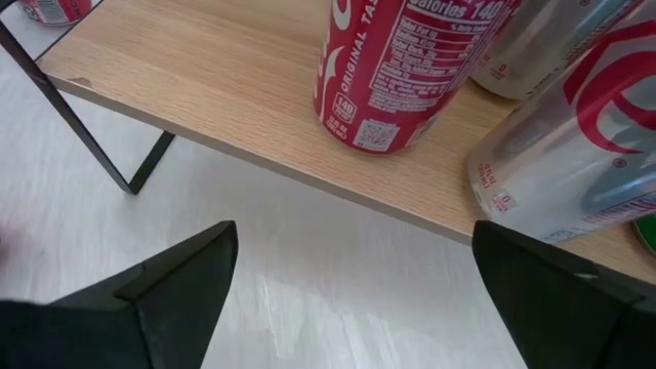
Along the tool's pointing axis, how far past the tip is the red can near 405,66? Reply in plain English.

In the pointing direction, the distance still to close between the jaws and the red can near 405,66 is 3.3 cm.

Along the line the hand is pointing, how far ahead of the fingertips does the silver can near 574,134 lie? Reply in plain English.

The silver can near 574,134 lies ahead of the gripper tips, along the gripper axis, by 2.0 cm.

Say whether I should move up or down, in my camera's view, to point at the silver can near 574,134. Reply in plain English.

Aiming the end effector at the silver can near 574,134 requires, in the camera image, a move up.

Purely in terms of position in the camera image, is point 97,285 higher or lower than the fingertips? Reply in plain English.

In the camera image, point 97,285 appears lower than the fingertips.

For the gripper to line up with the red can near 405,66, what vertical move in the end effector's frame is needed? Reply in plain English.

From the hand camera's perspective, the red can near 405,66 is offset from the gripper centerline by 5.4 cm up.

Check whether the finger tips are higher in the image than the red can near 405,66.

No.

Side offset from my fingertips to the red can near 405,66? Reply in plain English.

Lining my fingers up with the red can near 405,66 takes a sideways move of 1.8 cm to the right.

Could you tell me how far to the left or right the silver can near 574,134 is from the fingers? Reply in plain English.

The lateral shift required before the jaws line up with the silver can near 574,134 is 7.8 cm to the right.

